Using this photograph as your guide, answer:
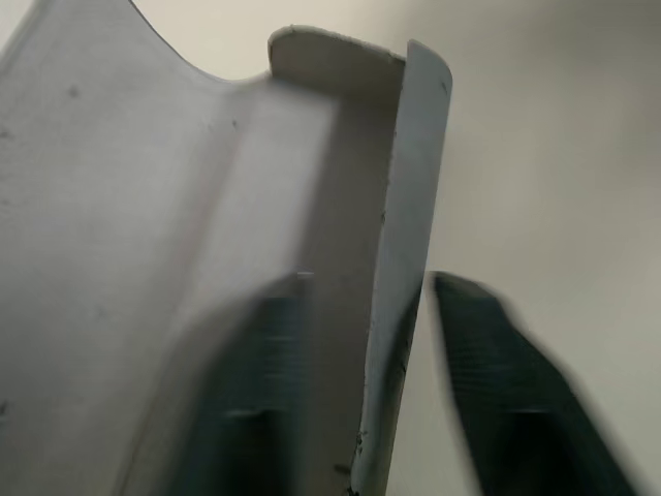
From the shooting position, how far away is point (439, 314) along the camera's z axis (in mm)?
85

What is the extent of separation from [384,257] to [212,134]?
2.76 inches

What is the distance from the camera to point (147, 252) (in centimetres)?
10.6

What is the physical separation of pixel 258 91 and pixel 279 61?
1.2cm

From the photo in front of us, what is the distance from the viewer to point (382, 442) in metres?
0.08

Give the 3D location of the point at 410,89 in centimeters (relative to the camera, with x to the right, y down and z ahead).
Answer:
(2.1, -4.3, 10.8)

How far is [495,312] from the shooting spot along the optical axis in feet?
0.27

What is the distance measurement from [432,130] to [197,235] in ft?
0.23

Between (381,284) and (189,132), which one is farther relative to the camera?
(189,132)

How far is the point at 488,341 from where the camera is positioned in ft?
0.24

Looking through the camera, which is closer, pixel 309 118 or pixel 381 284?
pixel 381 284

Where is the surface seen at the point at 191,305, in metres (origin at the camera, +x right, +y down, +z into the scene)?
(-0.035, 0.014, 0.102)

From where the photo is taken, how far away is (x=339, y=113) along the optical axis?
5.28 inches

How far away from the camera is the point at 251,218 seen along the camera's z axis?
0.12 metres

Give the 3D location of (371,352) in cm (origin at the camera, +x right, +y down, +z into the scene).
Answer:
(0.8, 2.0, 8.1)

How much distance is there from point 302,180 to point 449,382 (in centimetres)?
7.2

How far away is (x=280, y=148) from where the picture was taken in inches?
4.99

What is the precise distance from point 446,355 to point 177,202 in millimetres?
82

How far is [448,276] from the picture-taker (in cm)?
9.7

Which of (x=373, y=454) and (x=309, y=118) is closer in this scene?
(x=373, y=454)
